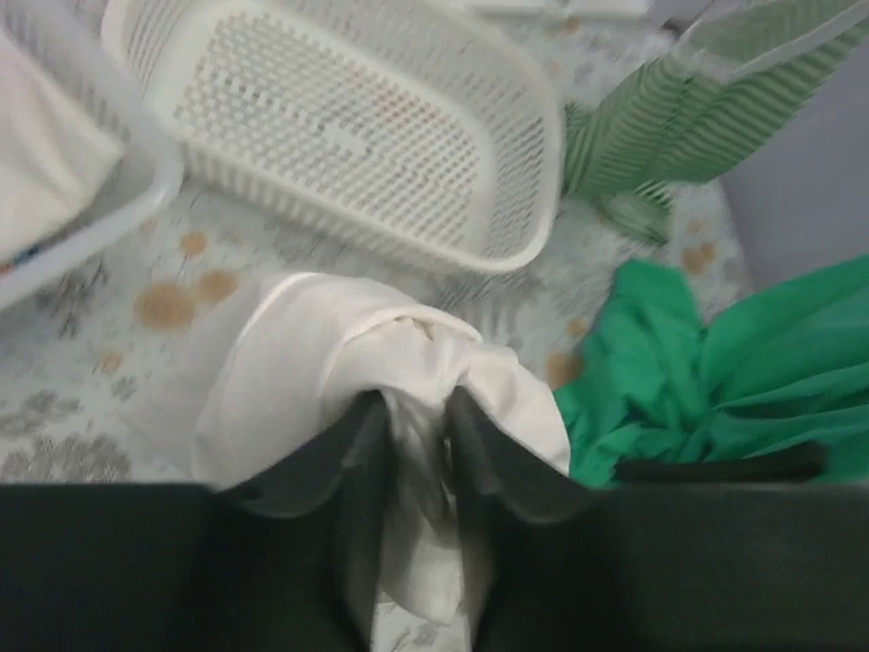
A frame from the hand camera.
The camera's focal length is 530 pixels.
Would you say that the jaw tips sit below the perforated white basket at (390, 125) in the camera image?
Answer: yes
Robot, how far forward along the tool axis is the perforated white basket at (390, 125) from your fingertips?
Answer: 0.394 meters
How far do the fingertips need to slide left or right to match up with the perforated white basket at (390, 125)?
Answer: left 0.033 meters
